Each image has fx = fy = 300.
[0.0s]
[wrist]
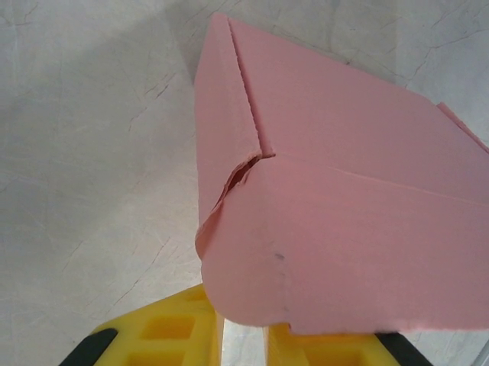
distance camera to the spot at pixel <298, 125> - 8.9 cm
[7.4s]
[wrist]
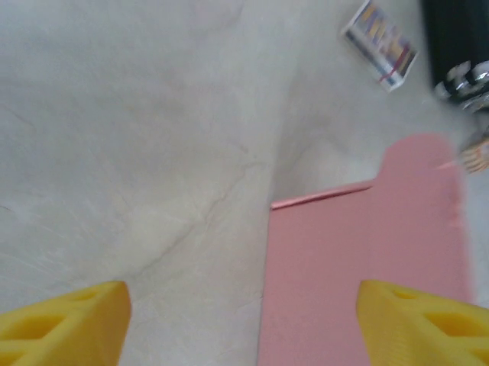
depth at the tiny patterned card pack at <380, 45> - 32.1 cm
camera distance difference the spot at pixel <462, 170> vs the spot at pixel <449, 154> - 24.0 cm
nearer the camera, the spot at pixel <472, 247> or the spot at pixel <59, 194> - The spot at pixel <59, 194>
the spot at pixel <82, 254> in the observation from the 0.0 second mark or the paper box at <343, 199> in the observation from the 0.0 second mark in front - The paper box at <343, 199> in the observation from the 0.0 second mark
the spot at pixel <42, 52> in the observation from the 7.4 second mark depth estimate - 19.7 cm
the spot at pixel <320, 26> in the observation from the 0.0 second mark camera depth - 19.4 cm
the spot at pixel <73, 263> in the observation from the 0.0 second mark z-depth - 14.7 cm
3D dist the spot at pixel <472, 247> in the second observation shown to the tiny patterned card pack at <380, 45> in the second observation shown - 25.8 cm
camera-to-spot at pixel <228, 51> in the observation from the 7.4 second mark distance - 25.9 cm
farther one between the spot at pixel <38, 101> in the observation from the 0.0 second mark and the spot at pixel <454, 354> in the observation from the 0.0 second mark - The spot at pixel <454, 354> in the observation from the 0.0 second mark
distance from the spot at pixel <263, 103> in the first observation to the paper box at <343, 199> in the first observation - 3.7 cm
